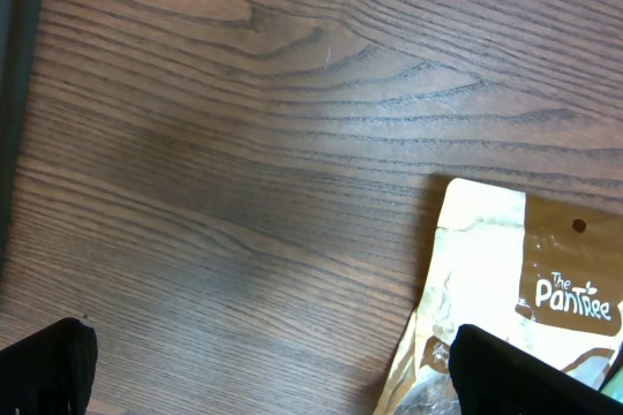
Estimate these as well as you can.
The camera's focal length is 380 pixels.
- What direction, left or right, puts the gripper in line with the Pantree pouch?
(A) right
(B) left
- A
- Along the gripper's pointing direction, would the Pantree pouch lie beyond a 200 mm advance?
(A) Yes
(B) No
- B
